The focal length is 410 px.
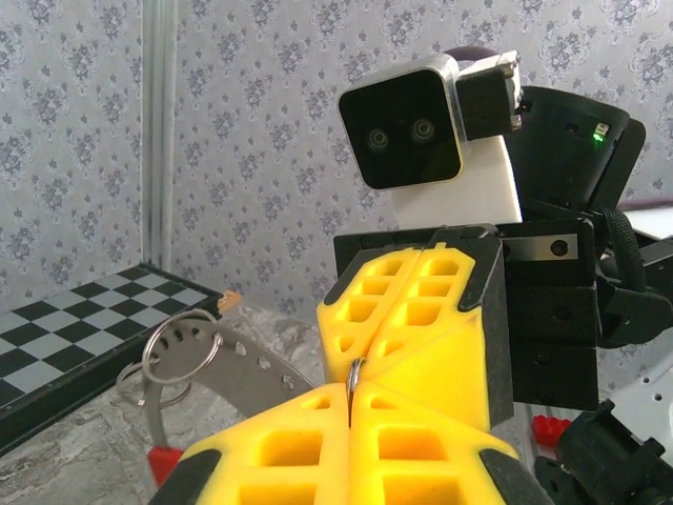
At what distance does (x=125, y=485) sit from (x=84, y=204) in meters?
0.482

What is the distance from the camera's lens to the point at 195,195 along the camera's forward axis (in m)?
0.813

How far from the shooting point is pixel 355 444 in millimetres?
65

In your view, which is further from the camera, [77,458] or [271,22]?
[271,22]

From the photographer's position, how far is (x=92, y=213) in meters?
0.707

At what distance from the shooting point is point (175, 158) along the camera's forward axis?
802mm

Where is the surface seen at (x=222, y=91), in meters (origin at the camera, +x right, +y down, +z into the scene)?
(-0.213, -0.289, 0.733)

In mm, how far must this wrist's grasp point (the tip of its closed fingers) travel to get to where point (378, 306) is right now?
35

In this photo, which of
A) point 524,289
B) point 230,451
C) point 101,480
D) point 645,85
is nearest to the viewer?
point 230,451

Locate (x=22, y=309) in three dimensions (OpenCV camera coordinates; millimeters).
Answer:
(-429, 76, 548)

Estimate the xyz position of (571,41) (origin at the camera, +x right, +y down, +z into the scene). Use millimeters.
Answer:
(316, -291, 561)

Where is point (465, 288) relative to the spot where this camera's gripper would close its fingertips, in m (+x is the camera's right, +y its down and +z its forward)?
(0.034, -0.025, 0.023)

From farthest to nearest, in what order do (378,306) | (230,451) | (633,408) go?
(633,408) → (378,306) → (230,451)

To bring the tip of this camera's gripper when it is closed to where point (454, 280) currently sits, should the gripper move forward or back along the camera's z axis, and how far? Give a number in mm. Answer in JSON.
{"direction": "forward", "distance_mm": 29}

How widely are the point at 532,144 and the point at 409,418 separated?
172 mm

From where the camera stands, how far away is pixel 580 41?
557 mm

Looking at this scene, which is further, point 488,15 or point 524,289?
point 488,15

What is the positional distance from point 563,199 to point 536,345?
0.088m

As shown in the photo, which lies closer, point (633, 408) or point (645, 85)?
point (633, 408)

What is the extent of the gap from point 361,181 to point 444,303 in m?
0.609

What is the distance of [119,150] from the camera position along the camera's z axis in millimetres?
730

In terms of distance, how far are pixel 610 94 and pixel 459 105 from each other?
56.0cm

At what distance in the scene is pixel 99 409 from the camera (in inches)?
18.37

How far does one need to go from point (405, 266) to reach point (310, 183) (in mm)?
616

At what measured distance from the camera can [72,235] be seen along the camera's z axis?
0.681 m

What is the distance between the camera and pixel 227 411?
1.633 ft

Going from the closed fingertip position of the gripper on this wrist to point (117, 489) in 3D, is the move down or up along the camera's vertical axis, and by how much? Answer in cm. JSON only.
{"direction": "down", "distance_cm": 18.8}
